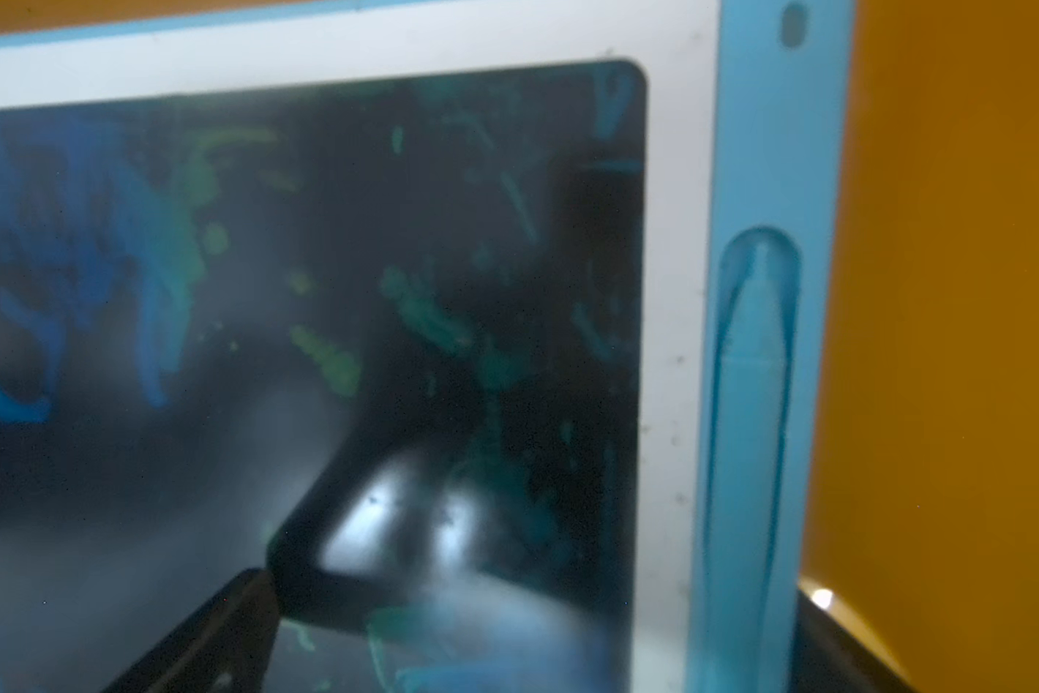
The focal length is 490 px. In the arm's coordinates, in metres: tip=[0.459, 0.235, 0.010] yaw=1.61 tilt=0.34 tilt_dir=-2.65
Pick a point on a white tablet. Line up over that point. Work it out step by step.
White tablet: at (417, 249)
Going straight down, the gripper lands at: (522, 596)
Gap right in the picture ≈ -0.018 m
Gap up in the picture ≈ 0.062 m
Picture right, in the arm's axes = (cos(yaw), sin(yaw)) = (cos(1.61), sin(1.61)) = (-0.039, 0.999)
Picture up, in the arm's axes = (-sin(yaw), cos(yaw)) = (-0.999, -0.039)
Move = gap right · picture right + gap up · picture up = -0.018 · (-0.039, 0.999) + 0.062 · (-0.999, -0.039) = (-0.061, -0.020) m
New position = tip + move = (0.459, 0.235) + (-0.061, -0.020) = (0.398, 0.215) m
Length of the move = √((-0.061)² + (-0.020)²) = 0.064 m
Lined up to begin with (within 0.02 m)? 0.064 ≥ 0.02, so no
